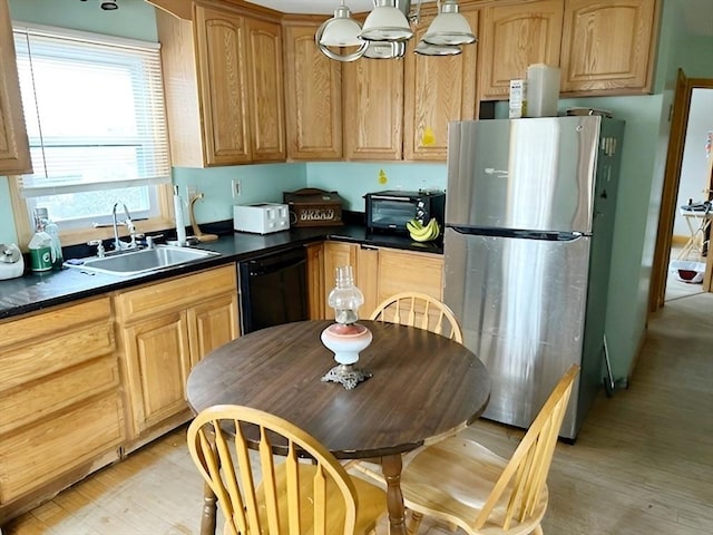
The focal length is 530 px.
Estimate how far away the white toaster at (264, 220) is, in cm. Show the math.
Opposite edges: (233, 221), (289, 217)
Actual span ≈ 37.7 cm
Span in the image = sqrt((289 - 233)^2 + (221 - 217)^2) = 56 px
Distance = focal length * actual span / span in the image = 530 * 37.7 / 56 = 356.8 cm
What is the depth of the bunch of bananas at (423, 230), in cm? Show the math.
Opposite edges: (406, 228), (440, 228)
Actual span ≈ 20.7 cm
Span in the image = 440 - 406 = 34 px
Distance = focal length * actual span / span in the image = 530 * 20.7 / 34 = 322.7 cm
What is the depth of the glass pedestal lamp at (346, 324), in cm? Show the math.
Opposite edges: (346, 265), (346, 389)
Actual span ≈ 39.3 cm
Span in the image = 389 - 265 = 124 px
Distance = focal length * actual span / span in the image = 530 * 39.3 / 124 = 168.0 cm
